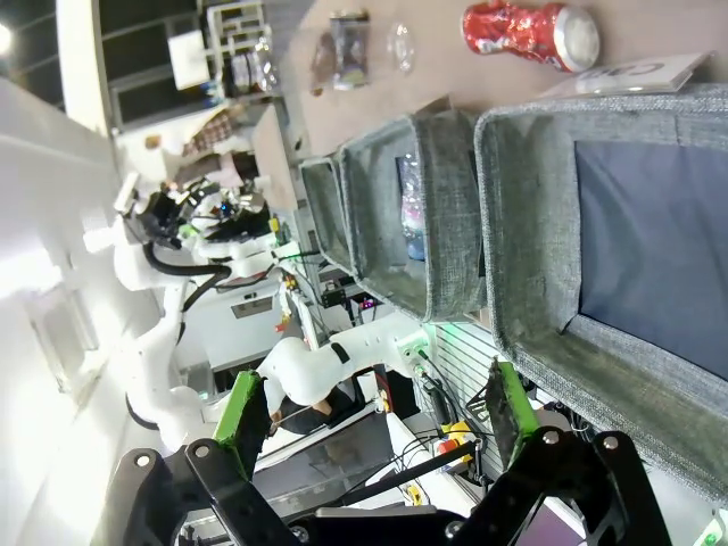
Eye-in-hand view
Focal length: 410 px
(1) Say how far the spot at pixel column 23, row 230 is from the grey Can basket seen at column 511, row 228. Measure in cm. Roughly is fine.
Solution: The distance from the spot at pixel column 23, row 230 to the grey Can basket seen at column 511, row 228 is 308 centimetres.
(2) Need the farther of the grey Can basket seen at column 511, row 228 and the spot at pixel column 262, row 432 from the camera.
Solution: Of the grey Can basket seen at column 511, row 228 and the spot at pixel column 262, row 432, the more distant from the viewpoint is the grey Can basket seen at column 511, row 228.
(3) So how far away from us is the spot at pixel column 436, row 215 in this picture? Measure in cm. Roughly is fine.
Solution: The spot at pixel column 436, row 215 has a depth from the camera of 39 centimetres.
(4) Camera distance of the spot at pixel column 689, row 482? Measure in cm. Roughly is fine.
Solution: The estimated depth of the spot at pixel column 689, row 482 from the camera is 18 centimetres.
(5) Farther one, the spot at pixel column 349, row 167 or the spot at pixel column 640, row 432?
Solution: Between the spot at pixel column 640, row 432 and the spot at pixel column 349, row 167, the one that lies farther from the camera is the spot at pixel column 349, row 167.
(6) What depth would a depth sensor at the camera report for the spot at pixel column 600, row 34? Measure in cm. Roughly is fine.
Solution: The image puts the spot at pixel column 600, row 34 at a depth of 24 centimetres.
(7) depth of the spot at pixel column 23, row 230
Measure in cm. Roughly is fine.
Solution: The camera sees the spot at pixel column 23, row 230 at a depth of 215 centimetres.
